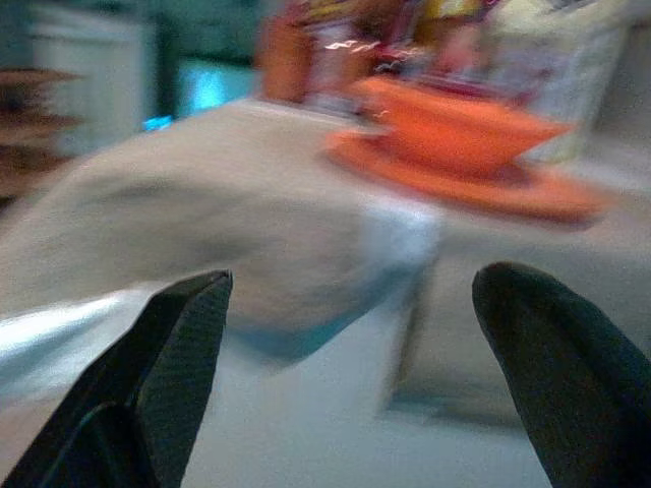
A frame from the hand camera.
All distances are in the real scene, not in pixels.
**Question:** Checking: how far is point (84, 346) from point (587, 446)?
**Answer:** 27.7 cm

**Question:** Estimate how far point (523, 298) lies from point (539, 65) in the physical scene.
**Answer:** 58.5 cm

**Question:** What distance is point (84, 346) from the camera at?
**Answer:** 26.0 cm

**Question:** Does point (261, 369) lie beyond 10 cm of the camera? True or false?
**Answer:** true

